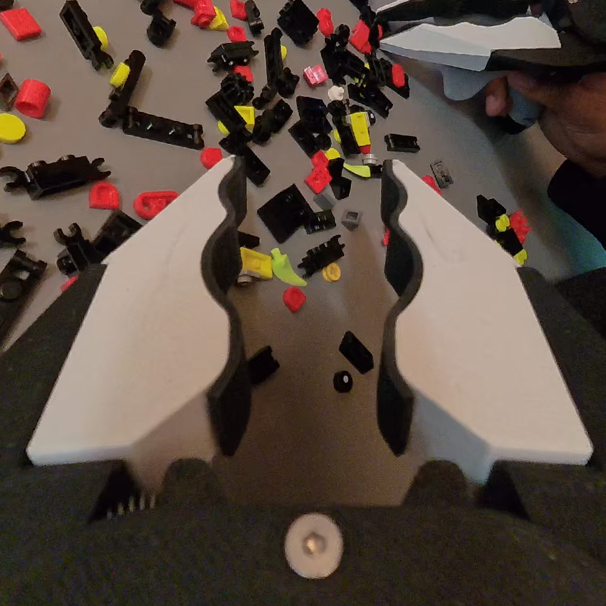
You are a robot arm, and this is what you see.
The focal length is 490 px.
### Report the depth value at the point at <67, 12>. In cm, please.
Roughly 14.4 cm.

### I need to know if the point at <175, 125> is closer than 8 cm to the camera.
no

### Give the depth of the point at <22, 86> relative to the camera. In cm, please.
Estimated at 13.1 cm.

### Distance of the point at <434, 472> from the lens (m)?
About 0.064 m.

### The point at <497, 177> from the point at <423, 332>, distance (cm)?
About 29.9 cm, straight-line.

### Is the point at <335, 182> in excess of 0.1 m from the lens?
yes

